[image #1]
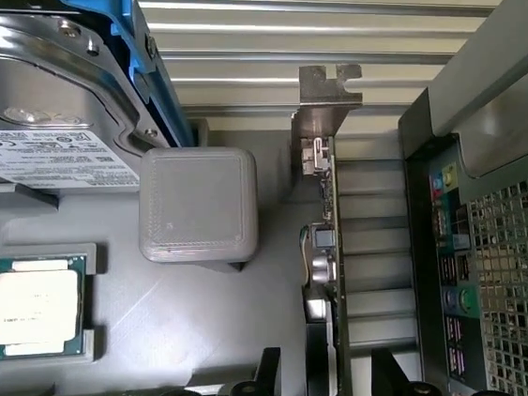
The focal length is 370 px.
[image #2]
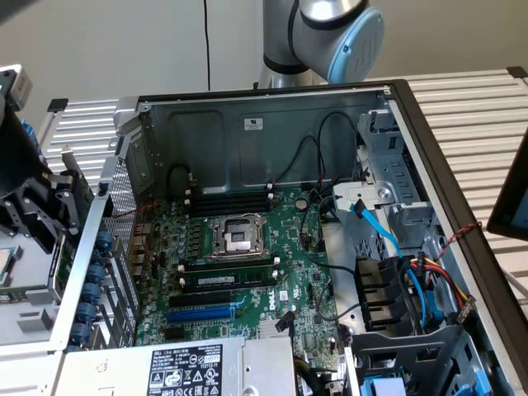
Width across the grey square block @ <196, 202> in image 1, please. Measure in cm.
2.8 centimetres

